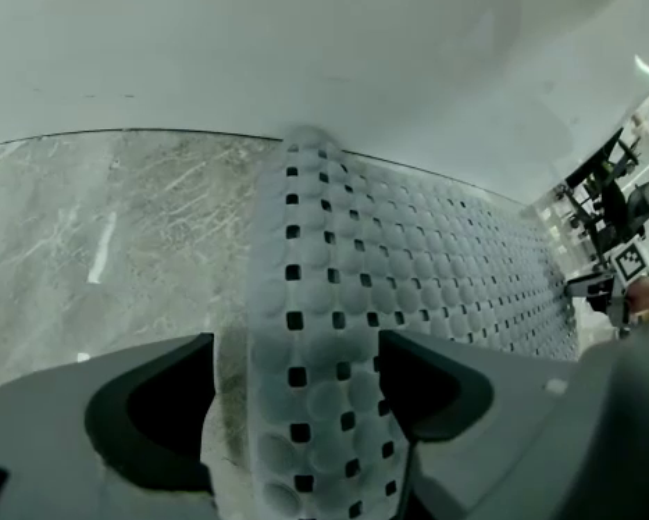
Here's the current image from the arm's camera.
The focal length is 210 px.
Operator: Where in the image do you see the bath mat, and how far from the camera (in m)?
Robot: (316, 301), 0.13 meters
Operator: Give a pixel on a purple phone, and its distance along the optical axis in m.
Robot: Not in frame
Operator: How far from the surface at (139, 269) is the surface at (289, 309)? Roughly is fine.
Robot: 0.10 meters
